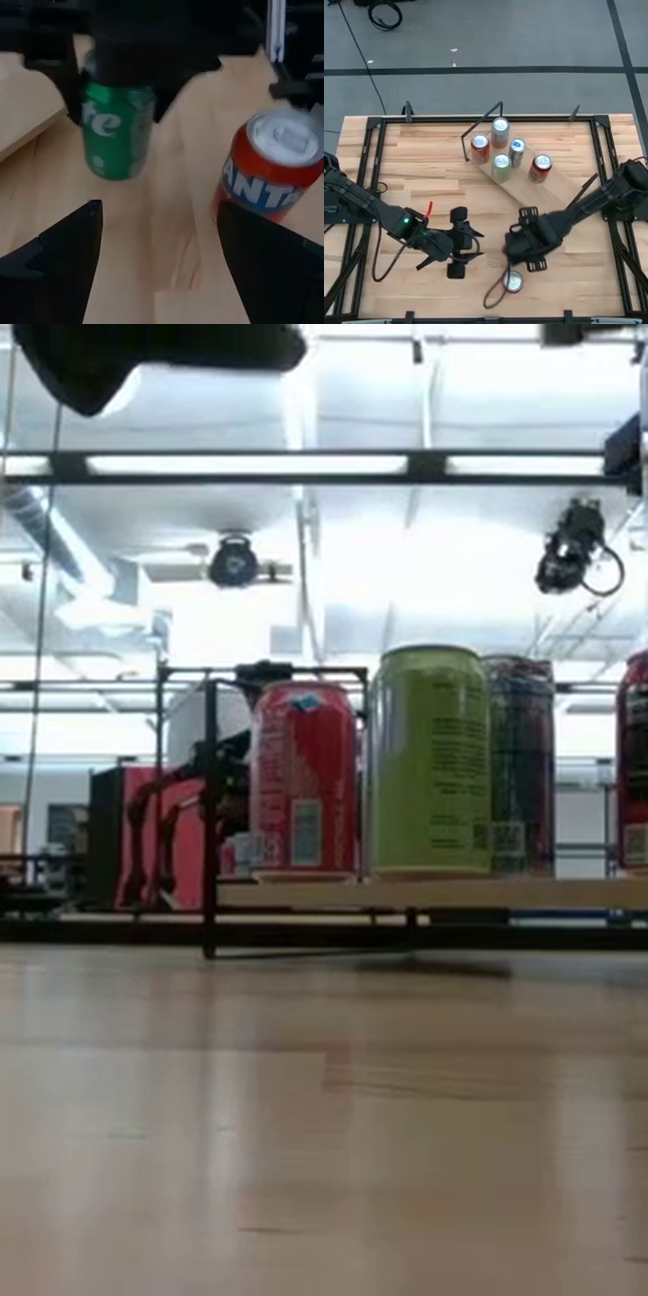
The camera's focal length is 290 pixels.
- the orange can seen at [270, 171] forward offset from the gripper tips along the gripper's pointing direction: 0.084 m
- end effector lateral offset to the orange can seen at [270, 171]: 0.079 m to the right
